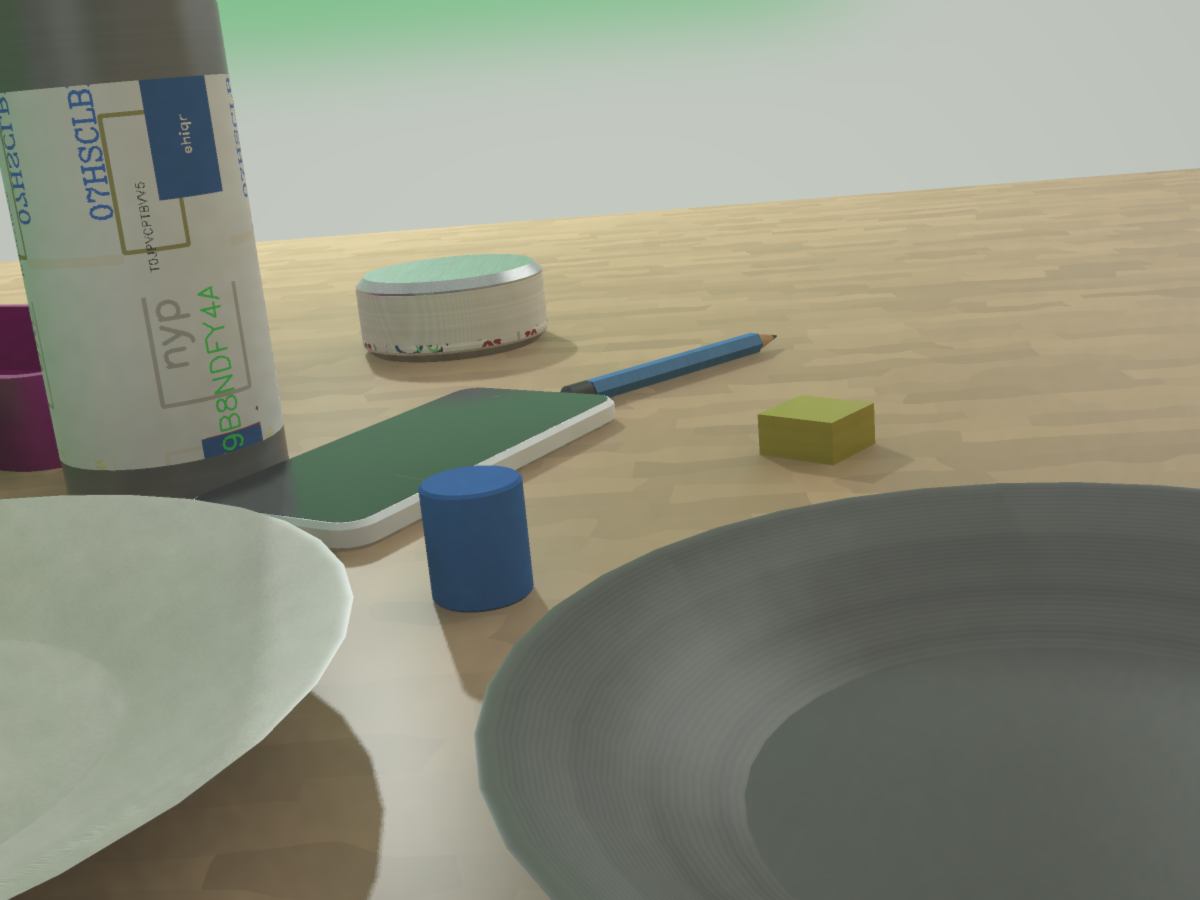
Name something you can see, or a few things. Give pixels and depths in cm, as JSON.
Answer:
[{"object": "phone", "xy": [405, 450], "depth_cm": 42.4}, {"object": "pencil", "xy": [671, 366], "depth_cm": 51.5}]

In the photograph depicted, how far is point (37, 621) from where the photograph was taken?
1.035 ft

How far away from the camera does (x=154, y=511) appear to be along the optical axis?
13.33 inches

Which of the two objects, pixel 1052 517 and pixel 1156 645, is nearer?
pixel 1156 645

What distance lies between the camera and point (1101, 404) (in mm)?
435

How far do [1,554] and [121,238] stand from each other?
0.100 meters

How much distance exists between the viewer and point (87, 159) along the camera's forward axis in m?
0.379

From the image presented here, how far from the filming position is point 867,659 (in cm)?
26.0

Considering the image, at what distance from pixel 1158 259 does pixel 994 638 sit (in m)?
0.477

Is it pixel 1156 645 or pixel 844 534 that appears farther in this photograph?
pixel 844 534

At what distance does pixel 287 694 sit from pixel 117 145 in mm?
214

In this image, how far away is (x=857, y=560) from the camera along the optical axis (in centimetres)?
28.0

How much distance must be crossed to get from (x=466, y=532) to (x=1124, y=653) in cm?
14.0

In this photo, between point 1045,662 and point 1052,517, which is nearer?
point 1045,662

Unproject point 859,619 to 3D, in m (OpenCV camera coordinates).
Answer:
(0.051, 0.034, 0.269)

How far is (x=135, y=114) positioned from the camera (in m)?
0.380

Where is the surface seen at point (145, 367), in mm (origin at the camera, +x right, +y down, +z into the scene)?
(-133, -24, 396)

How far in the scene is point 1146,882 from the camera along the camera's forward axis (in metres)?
0.188
